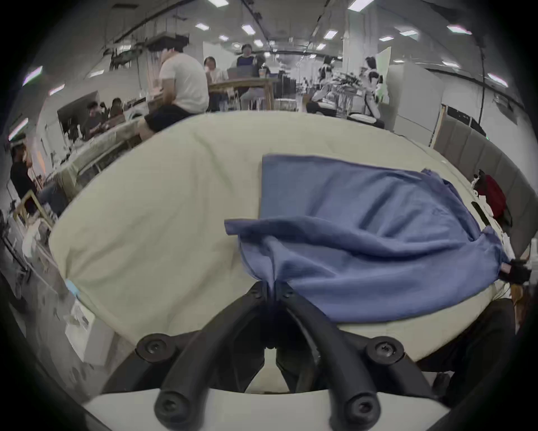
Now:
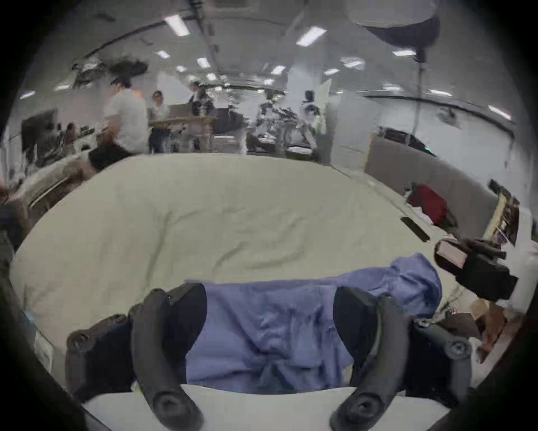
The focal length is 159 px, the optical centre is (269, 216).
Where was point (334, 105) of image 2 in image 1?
[396, 75]
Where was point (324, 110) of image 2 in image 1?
[386, 79]
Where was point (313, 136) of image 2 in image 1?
[377, 105]
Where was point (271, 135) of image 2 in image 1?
[329, 101]
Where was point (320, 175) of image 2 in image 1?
[399, 144]
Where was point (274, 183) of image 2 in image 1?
[365, 144]
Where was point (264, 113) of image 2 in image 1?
[323, 77]
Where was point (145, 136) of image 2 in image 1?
[206, 97]
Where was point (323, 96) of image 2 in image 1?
[384, 64]
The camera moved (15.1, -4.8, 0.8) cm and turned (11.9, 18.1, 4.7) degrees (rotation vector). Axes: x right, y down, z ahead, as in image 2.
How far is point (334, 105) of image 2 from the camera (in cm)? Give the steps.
Match in image 1: (396, 75)
Lens distortion: too large to triangulate
Depth by eye ≈ 272.6 cm
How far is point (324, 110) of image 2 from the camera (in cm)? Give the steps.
Match in image 1: (386, 79)
Lens distortion: too large to triangulate
Depth by eye ≈ 317.2 cm
